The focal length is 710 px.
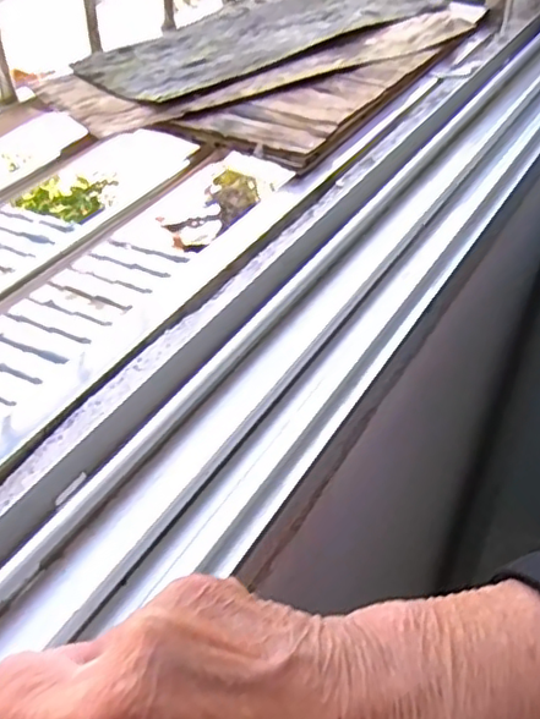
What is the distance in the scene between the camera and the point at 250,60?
24.57 inches

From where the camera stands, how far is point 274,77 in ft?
1.971

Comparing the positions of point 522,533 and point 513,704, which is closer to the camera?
point 513,704

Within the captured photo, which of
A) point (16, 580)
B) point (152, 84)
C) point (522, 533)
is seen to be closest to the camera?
point (16, 580)

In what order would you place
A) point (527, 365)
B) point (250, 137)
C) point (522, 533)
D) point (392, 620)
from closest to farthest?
point (392, 620), point (250, 137), point (527, 365), point (522, 533)

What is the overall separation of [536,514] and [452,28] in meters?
0.544

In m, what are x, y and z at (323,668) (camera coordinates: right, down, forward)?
(0.013, 0.075, 0.168)

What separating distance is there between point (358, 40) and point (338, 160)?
201 millimetres

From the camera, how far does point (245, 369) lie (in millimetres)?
360

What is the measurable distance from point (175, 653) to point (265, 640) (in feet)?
0.078

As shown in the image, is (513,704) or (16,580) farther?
(16,580)

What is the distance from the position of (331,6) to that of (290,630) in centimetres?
71.9

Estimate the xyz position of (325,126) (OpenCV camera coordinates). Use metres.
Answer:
(0.042, -0.174, 0.539)

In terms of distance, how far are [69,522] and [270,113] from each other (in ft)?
1.266

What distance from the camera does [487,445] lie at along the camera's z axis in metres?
0.814

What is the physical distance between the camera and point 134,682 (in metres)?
0.152

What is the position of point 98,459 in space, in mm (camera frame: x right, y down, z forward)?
(-75, 44, 311)

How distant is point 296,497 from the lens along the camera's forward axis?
29.9cm

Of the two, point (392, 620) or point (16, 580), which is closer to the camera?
point (392, 620)

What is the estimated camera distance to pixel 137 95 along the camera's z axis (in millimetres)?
567

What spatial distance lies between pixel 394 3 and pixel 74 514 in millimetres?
692

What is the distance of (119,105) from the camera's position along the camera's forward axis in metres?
0.557

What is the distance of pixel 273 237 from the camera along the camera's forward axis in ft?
1.537
